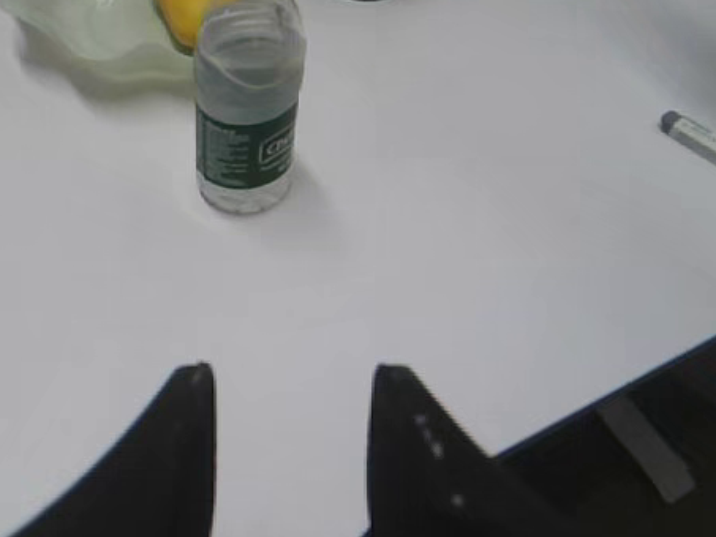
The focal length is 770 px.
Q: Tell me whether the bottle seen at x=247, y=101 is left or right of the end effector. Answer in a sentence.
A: To line up with the bottle seen at x=247, y=101, the gripper must shift left.
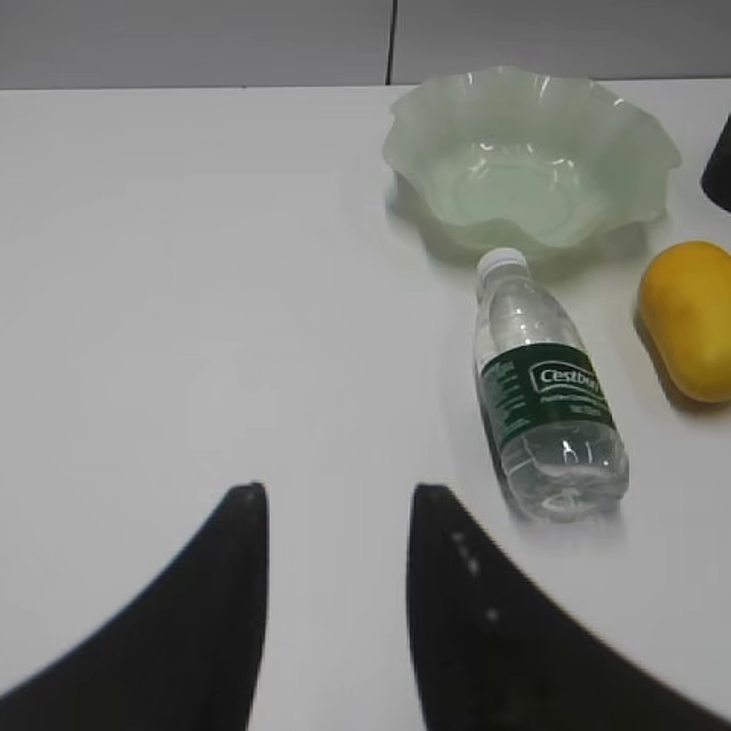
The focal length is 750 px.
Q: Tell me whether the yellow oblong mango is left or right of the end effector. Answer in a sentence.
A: To line up with the yellow oblong mango, the gripper must shift right.
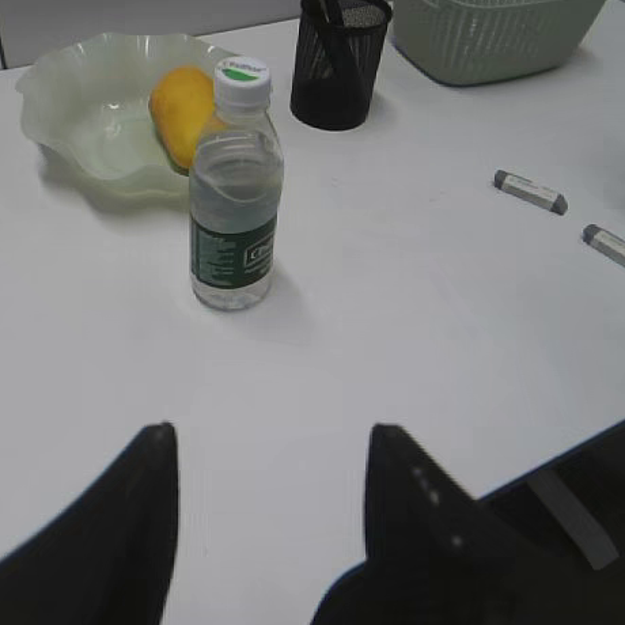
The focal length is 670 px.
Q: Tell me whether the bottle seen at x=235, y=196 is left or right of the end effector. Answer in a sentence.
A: To line up with the bottle seen at x=235, y=196, the gripper must shift left.
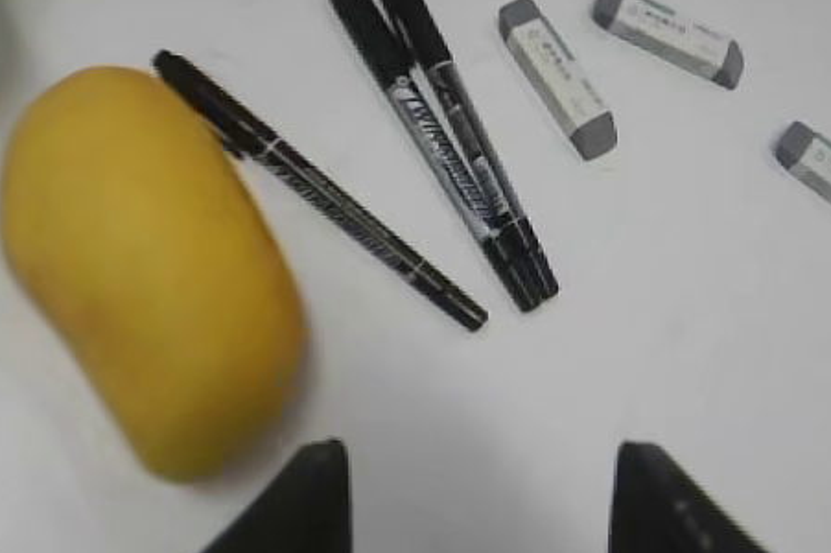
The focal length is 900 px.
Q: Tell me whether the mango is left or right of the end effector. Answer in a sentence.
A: To line up with the mango, the gripper must shift left.
